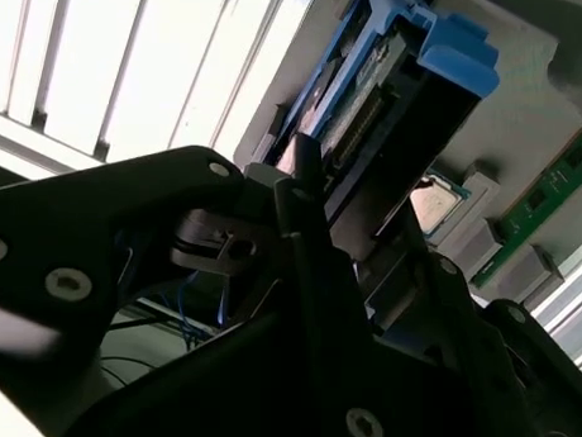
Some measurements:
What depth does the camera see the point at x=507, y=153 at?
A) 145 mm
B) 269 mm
B
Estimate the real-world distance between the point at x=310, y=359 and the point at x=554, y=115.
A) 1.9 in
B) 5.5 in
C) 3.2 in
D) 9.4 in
D
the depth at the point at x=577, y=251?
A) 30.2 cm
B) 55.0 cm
A
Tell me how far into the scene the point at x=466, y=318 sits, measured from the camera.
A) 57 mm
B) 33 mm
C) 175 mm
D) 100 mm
D
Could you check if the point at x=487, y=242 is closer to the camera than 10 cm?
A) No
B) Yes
A
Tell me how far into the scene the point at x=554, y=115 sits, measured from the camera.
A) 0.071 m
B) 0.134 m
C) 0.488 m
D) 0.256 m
D
